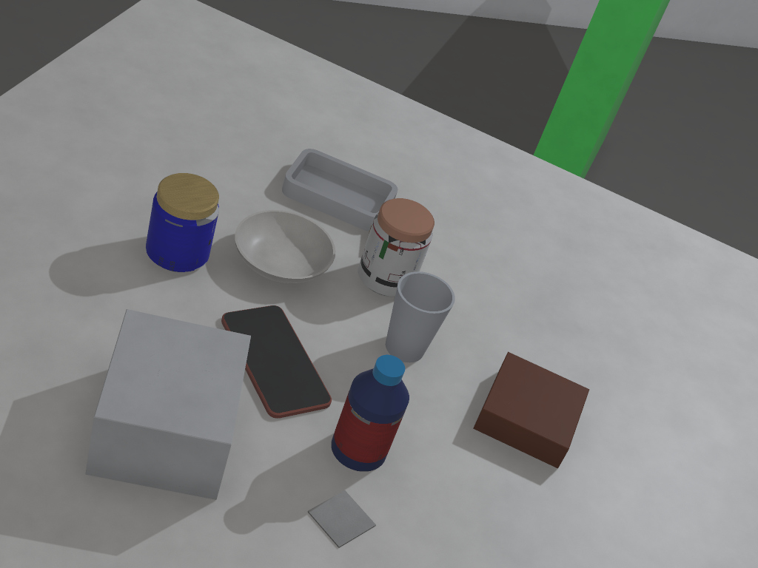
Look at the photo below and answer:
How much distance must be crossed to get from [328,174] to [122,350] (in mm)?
517

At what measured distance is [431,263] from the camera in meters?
1.500

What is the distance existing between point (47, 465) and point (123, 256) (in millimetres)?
316

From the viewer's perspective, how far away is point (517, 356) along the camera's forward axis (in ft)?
4.462

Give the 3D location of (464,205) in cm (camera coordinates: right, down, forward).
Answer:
(11.7, -10.8, 161.1)

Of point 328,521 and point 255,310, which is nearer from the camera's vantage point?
point 328,521

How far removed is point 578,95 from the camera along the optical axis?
2.762 m

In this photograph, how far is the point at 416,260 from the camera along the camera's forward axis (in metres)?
1.396

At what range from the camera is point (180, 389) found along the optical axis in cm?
112.6

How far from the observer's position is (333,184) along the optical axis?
1564mm

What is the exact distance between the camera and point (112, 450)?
1.106 meters

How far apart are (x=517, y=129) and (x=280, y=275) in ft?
7.679

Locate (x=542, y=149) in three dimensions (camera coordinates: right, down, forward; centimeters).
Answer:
(40.2, -33.1, 287.7)

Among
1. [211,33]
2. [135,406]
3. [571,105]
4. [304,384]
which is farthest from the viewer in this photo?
[571,105]

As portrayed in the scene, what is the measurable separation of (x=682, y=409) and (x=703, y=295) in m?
0.238

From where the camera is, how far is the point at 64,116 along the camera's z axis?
1529 millimetres

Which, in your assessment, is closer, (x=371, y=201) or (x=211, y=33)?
(x=371, y=201)

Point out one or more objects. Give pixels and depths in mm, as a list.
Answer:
- bottle (371, 416): 1165 mm
- phone (278, 362): 1294 mm
